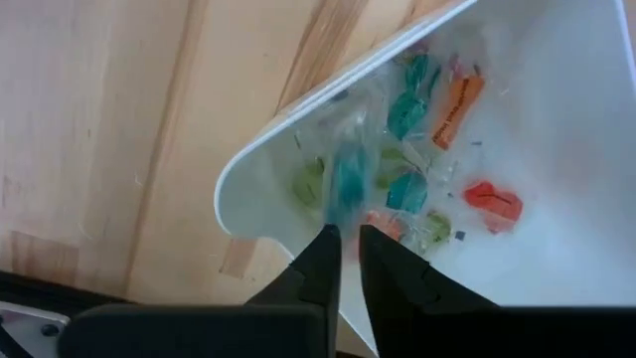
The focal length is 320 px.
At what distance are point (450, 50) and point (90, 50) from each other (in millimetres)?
181

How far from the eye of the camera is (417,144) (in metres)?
0.178

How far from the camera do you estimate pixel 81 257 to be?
205mm

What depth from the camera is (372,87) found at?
163mm

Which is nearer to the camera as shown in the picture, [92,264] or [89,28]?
[89,28]

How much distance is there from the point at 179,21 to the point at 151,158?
75 mm

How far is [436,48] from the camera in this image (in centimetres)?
16.3

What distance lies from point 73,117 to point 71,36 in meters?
0.041

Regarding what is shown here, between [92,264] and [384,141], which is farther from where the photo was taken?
[92,264]

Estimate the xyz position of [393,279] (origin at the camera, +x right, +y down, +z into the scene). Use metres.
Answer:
(0.015, 0.021, 0.068)

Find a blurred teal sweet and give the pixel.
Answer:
(348, 181)

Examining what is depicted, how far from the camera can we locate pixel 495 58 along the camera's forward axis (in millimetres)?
168

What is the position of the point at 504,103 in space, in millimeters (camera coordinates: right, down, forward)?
(102, -43, 177)

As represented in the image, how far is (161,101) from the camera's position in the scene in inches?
6.70

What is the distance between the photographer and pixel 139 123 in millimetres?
174

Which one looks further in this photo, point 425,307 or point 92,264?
point 92,264

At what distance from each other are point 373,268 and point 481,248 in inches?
6.31

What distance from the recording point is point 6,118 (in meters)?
0.168
